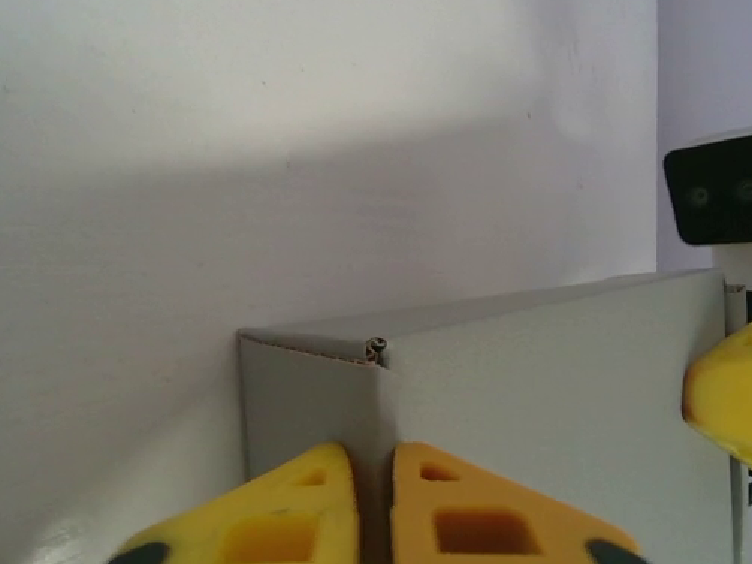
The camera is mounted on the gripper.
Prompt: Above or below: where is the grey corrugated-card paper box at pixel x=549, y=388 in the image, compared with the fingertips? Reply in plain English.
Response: The grey corrugated-card paper box at pixel x=549, y=388 appears above the fingertips in the image.

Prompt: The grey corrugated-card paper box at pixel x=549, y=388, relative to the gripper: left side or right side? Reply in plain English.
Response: Looks like right.

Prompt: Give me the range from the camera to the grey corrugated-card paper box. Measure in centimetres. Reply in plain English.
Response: 11.6 centimeters from the camera.

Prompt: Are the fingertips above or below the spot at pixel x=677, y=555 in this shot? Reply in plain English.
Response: In the shot, the fingertips are above the spot at pixel x=677, y=555.

